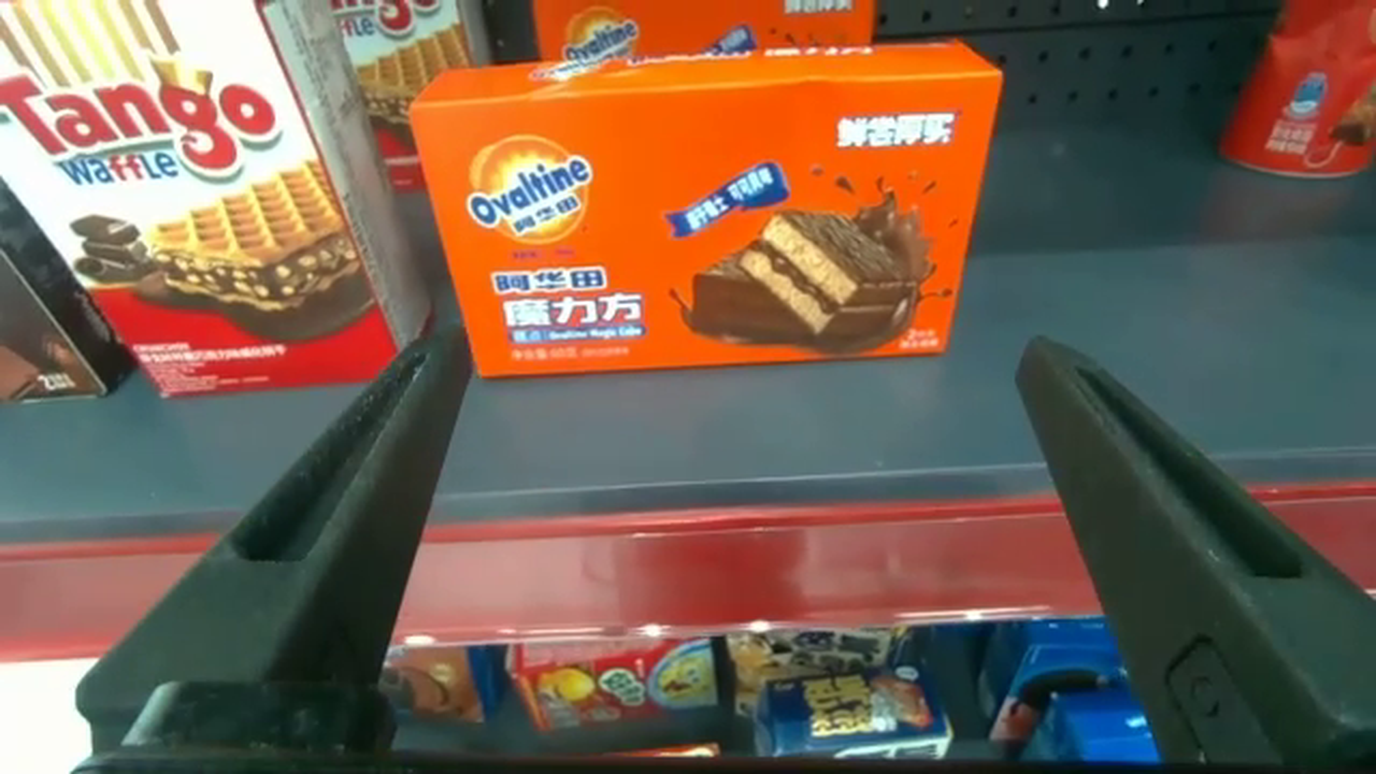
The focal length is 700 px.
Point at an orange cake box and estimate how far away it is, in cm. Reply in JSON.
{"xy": [704, 207], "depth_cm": 22.3}
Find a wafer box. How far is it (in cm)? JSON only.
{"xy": [409, 35], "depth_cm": 34.3}
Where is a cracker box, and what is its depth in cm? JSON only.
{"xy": [194, 170], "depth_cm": 20.7}
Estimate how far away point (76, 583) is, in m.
0.22
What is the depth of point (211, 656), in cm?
6.7
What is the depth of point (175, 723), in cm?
6.0
